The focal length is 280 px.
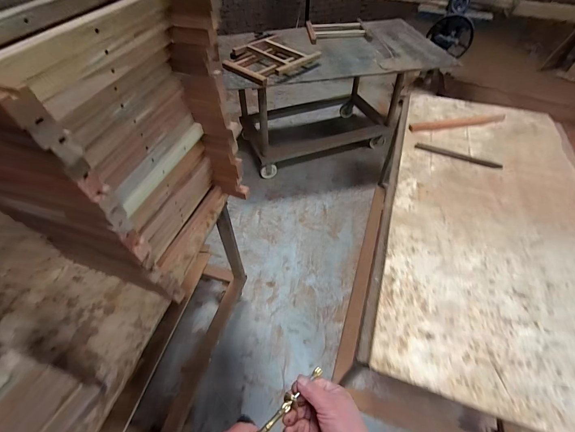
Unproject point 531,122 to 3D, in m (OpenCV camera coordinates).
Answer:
(0.947, -0.364, 1.076)

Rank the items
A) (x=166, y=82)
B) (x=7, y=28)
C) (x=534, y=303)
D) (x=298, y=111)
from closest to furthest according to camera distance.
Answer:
(x=7, y=28)
(x=166, y=82)
(x=534, y=303)
(x=298, y=111)

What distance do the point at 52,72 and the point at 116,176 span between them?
18.8 cm

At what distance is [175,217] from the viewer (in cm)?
71.8

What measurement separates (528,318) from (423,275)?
0.23 meters

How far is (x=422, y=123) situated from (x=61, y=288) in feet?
4.24

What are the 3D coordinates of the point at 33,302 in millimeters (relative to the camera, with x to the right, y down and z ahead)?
(-624, 211, 678)

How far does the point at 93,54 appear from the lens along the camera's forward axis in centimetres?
38.9

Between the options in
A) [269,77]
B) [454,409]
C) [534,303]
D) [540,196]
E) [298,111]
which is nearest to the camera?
[534,303]

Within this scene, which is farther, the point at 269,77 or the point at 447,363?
the point at 269,77

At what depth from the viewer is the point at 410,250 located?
748 mm

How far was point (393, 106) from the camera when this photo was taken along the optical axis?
1867 millimetres

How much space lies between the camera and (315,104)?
2577 millimetres

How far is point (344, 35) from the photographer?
65.11 inches

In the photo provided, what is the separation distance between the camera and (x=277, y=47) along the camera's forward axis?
1.51m

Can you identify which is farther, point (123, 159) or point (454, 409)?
point (454, 409)

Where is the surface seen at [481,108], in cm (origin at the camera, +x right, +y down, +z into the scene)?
(81.5, -45.3, 116.4)

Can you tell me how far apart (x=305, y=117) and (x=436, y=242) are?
1880 millimetres

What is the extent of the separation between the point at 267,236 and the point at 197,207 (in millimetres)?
852

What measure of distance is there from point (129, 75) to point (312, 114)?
2098 millimetres

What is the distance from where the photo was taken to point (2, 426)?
392mm

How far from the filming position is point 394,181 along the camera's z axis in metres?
0.93

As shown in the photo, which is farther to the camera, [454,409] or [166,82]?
[454,409]
